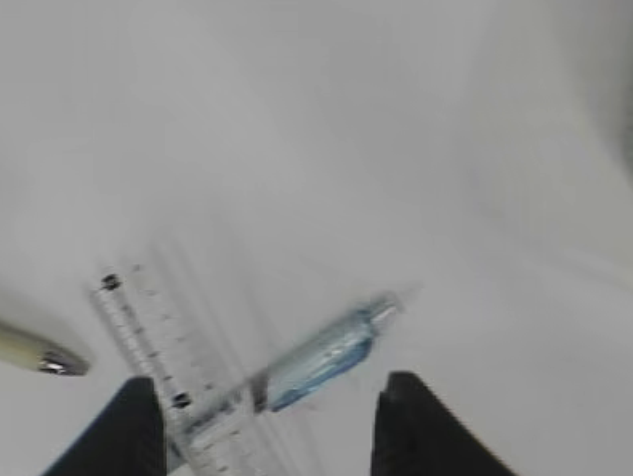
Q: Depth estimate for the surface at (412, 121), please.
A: about 281 mm
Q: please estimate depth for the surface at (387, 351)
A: about 289 mm
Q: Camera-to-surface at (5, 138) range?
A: about 288 mm
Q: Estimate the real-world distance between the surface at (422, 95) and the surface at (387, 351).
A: about 93 mm
